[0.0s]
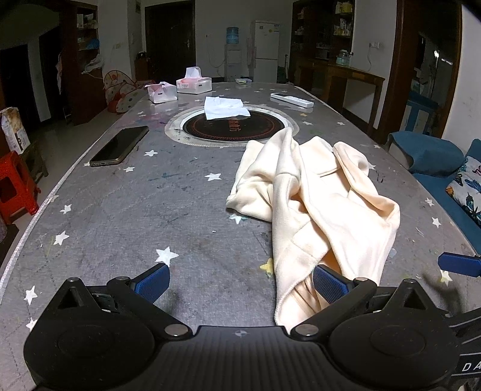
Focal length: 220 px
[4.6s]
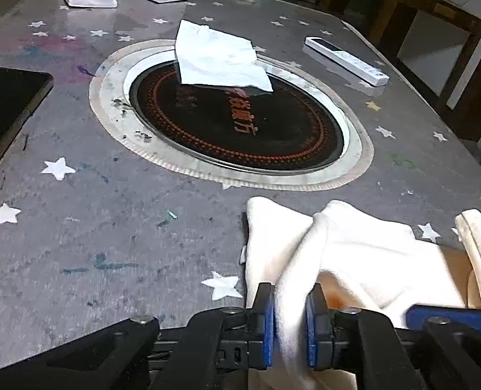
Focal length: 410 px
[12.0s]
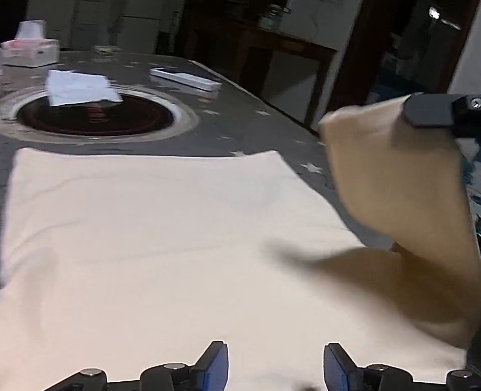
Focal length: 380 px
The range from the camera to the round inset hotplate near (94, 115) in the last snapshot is 1.7 feet.
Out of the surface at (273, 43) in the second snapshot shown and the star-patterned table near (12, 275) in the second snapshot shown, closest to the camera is the star-patterned table near (12, 275) in the second snapshot shown.
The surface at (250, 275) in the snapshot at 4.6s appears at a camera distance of 0.8 feet.
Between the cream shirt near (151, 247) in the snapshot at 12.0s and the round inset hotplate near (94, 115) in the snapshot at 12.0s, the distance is 1.1 feet.
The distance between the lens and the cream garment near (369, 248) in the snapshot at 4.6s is 0.9 feet.
